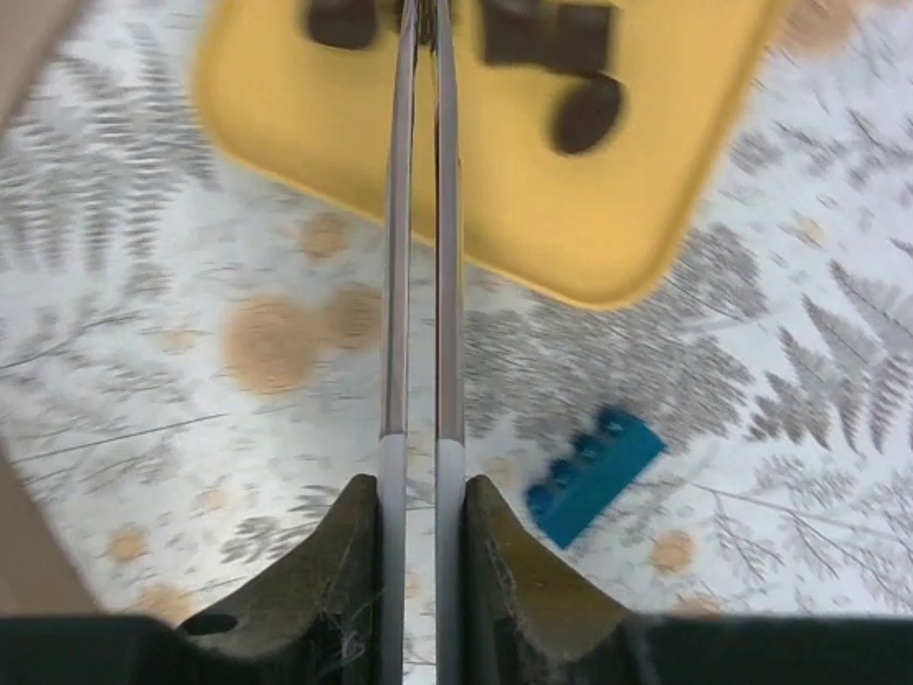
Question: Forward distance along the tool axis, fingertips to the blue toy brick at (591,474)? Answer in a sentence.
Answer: Only counting the approach direction, the blue toy brick at (591,474) is forward of the fingertip plane by 9.1 cm.

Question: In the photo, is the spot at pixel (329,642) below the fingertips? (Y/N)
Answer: Y.

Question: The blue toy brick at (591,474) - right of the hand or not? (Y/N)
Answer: Y

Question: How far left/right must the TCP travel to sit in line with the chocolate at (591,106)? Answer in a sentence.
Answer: The sideways correction needed to align the end effector with the chocolate at (591,106) is 7.1 cm to the right.

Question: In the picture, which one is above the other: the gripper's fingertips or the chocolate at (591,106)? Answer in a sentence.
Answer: In the picture, the chocolate at (591,106) is above the gripper's fingertips.

